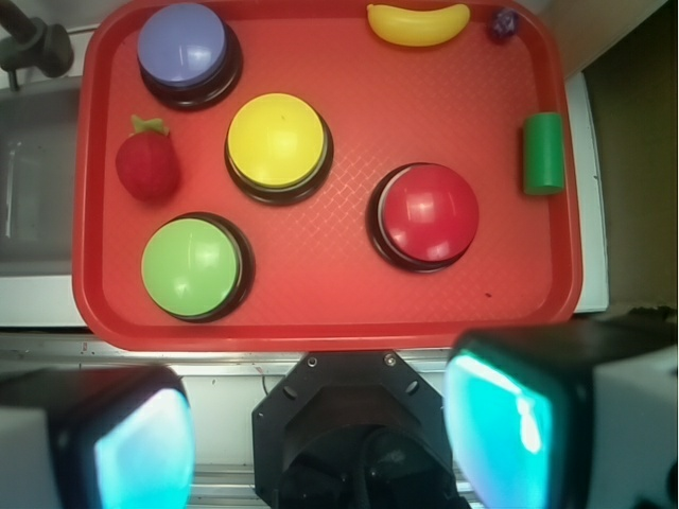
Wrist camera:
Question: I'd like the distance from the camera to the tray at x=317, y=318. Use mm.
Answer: 280 millimeters.

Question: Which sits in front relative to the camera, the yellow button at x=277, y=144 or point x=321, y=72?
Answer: The yellow button at x=277, y=144.

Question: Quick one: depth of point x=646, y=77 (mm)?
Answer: 238 millimeters.

